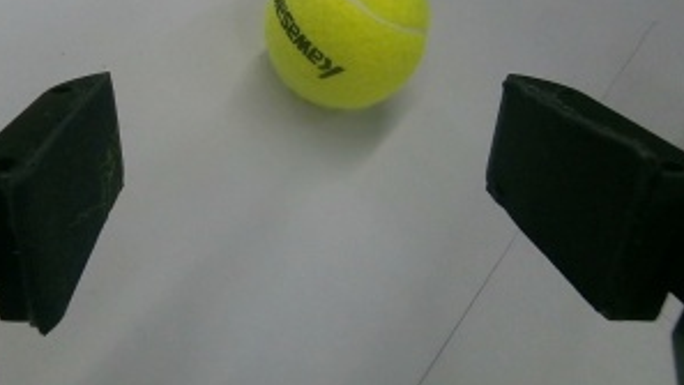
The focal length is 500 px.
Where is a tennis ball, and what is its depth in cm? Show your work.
Pixel: (346, 19)
Edges: (266, 25), (427, 25)
Size in pixels = 427 − 266 = 161 px
Physical size ≈ 6.2 cm
Depth = focal length × physical size / size in pixels = 500 × 6.2 / 161 = 19.3 cm
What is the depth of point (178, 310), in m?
0.168
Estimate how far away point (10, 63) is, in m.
0.202
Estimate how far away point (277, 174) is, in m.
0.202
